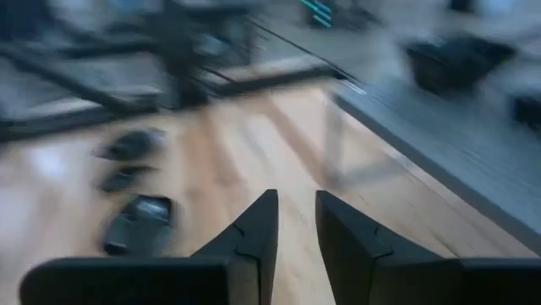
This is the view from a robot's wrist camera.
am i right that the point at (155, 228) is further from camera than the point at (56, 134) no
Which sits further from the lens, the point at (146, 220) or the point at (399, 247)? point at (146, 220)
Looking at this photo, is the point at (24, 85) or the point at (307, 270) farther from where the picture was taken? point at (24, 85)
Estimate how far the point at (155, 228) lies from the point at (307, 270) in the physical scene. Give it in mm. 178
